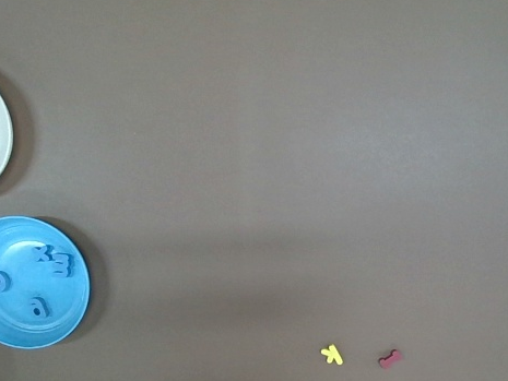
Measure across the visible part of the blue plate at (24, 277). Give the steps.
Physical size ≈ 19.6 cm
Opposite edges: (25, 217), (25, 347)
Size in pixels = 347 - 217 = 130 px
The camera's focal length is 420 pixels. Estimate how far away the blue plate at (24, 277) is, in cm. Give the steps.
Distance = focal length · physical size / size in pixels = 420 · 19.6 / 130 = 63.3 cm
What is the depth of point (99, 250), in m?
0.628
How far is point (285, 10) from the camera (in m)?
0.575
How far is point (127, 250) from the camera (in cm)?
62.7
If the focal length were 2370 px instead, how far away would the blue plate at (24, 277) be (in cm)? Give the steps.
Distance = focal length · physical size / size in pixels = 2370 · 19.6 / 130 = 357.3 cm
